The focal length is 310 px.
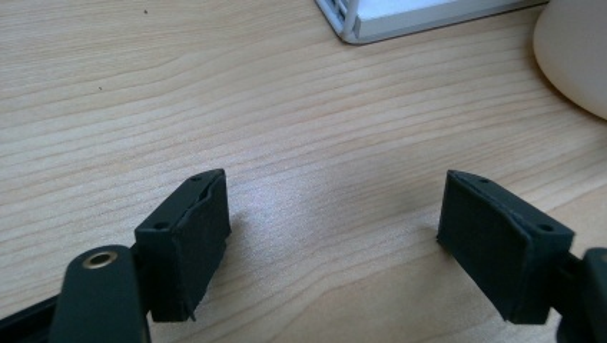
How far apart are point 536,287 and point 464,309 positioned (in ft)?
0.115

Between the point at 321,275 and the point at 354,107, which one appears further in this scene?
the point at 354,107

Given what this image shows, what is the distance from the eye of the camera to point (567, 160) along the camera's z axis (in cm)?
12.0

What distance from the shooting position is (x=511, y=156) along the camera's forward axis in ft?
0.396

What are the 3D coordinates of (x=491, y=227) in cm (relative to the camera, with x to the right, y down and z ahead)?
(4.4, 1.3, 7.1)

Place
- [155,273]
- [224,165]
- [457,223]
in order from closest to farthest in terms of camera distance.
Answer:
[155,273] < [457,223] < [224,165]

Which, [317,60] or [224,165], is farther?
[317,60]

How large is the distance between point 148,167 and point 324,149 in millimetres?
67

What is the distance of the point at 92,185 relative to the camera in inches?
4.44

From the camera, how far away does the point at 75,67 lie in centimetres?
14.3

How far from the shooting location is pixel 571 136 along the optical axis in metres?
0.126

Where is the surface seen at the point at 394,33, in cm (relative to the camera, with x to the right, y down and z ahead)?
(4.5, -6.8, 15.2)

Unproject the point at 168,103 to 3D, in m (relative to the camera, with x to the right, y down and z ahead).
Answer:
(-0.057, -0.029, 0.132)

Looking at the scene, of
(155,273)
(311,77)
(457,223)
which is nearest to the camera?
(155,273)

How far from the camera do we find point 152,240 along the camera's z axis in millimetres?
60

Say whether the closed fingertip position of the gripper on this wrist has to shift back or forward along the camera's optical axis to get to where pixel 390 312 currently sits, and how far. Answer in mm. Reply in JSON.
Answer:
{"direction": "back", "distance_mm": 19}

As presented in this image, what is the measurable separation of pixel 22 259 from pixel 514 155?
0.587ft

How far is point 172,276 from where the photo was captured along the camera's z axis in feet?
0.205

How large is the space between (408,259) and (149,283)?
7.6 centimetres

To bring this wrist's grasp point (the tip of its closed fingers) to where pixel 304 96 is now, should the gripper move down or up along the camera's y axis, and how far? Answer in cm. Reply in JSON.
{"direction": "up", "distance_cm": 3.9}

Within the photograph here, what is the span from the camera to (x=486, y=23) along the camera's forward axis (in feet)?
0.527

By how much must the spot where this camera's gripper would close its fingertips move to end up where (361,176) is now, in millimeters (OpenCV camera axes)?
(11, -5, 3)

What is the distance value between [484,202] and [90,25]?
19.3 centimetres

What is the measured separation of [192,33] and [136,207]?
0.310 feet

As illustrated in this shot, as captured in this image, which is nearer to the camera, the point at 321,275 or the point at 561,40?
the point at 321,275

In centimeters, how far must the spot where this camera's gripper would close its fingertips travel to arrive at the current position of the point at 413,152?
3.7

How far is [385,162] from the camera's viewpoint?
119mm
